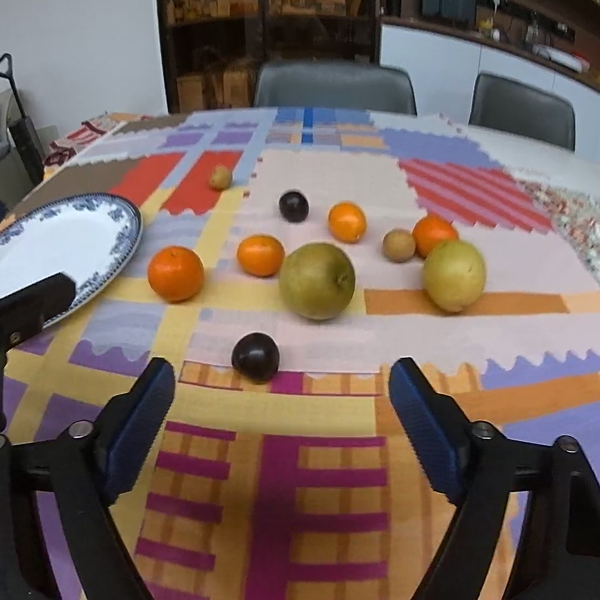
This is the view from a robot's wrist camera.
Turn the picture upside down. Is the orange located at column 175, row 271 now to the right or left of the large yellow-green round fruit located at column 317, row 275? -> right
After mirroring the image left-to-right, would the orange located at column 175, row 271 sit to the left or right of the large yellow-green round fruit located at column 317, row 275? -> right
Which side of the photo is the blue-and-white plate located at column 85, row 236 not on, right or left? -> right
